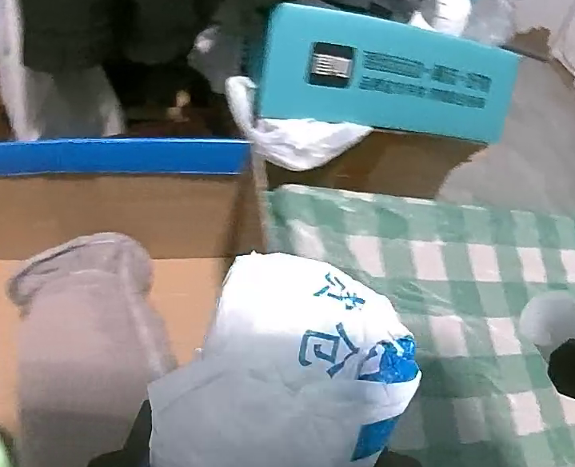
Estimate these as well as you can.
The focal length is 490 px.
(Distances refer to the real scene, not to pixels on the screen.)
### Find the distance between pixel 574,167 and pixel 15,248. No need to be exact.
about 144 centimeters

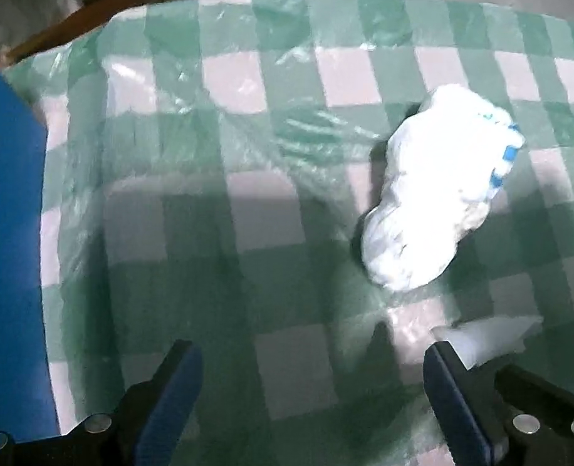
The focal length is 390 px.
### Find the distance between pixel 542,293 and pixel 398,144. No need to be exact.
about 12 centimeters

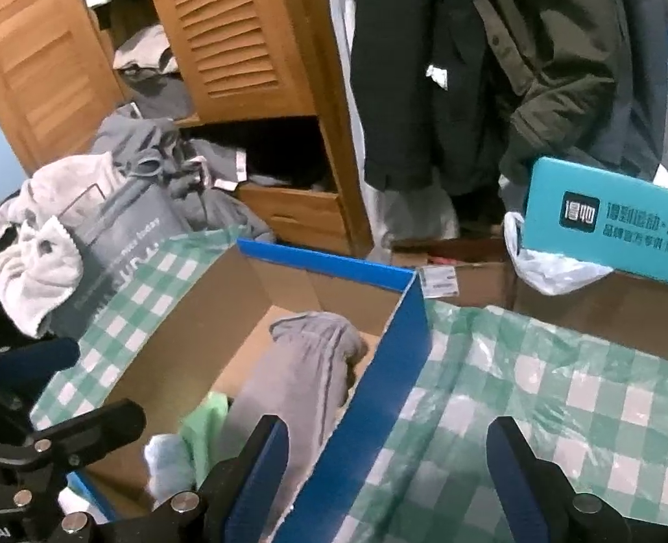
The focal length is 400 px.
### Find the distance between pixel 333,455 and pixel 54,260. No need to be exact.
about 56 centimeters

